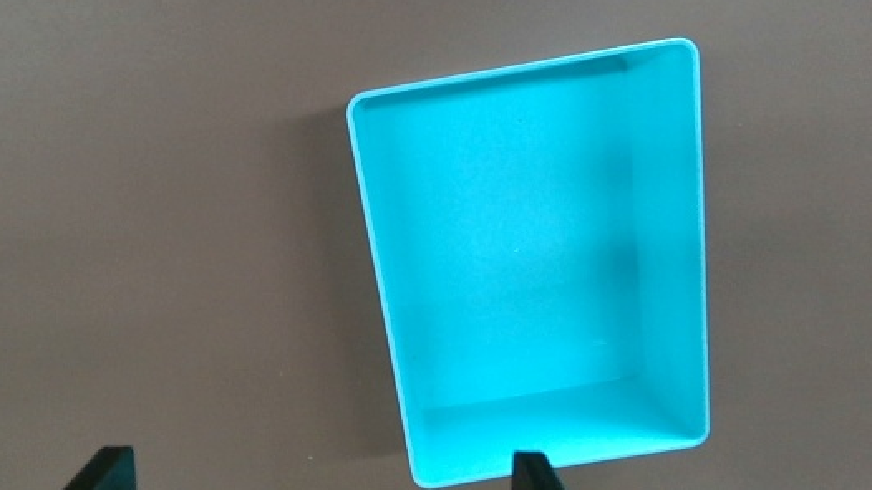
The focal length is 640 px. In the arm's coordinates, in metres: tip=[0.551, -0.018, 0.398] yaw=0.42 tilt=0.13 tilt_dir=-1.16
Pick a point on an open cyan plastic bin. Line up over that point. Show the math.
Open cyan plastic bin: at (541, 264)
Going straight down, the gripper lands at: (355, 188)
Gap right in the image ≈ 0.165 m
Gap up in the image ≈ -0.069 m
Image right, in the arm's axes = (cos(yaw), sin(yaw)) = (cos(0.42), sin(0.42)) = (0.913, 0.408)
Image up, in the arm's axes = (-sin(yaw), cos(yaw)) = (-0.408, 0.913)
Move = gap right × image right + gap up × image up = 0.165 × (0.913, 0.408) + (-0.069) × (-0.408, 0.913) = (0.179, 0.004) m
New position = tip + move = (0.551, -0.018) + (0.179, 0.004) = (0.730, -0.014) m
Length of the move = √(0.179² + 0.004²) = 0.179 m
Lined up already (within 0.02 m)? 0.179 ≥ 0.02, so no
